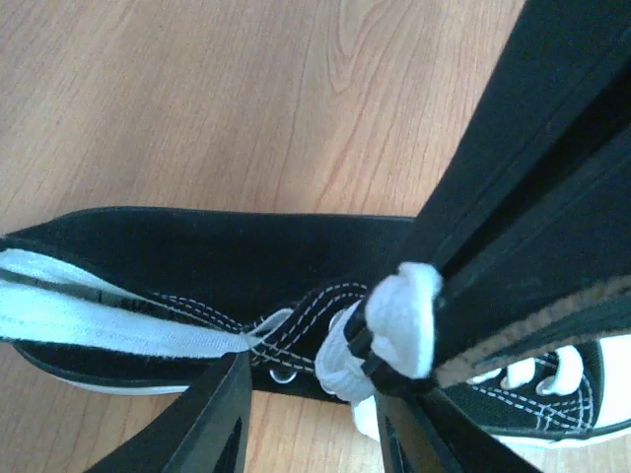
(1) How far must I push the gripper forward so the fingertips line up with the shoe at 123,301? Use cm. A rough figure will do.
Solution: Along the tool axis, the shoe at 123,301 sits beyond the tool tip by 2 centimetres.
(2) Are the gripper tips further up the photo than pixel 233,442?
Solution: Yes.
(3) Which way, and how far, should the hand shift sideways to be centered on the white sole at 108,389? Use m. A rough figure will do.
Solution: The horizontal offset in the image from the tool tip to the white sole at 108,389 is 0.06 metres to the left.
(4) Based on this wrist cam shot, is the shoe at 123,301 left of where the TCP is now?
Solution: Yes.
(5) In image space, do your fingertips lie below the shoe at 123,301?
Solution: Yes.
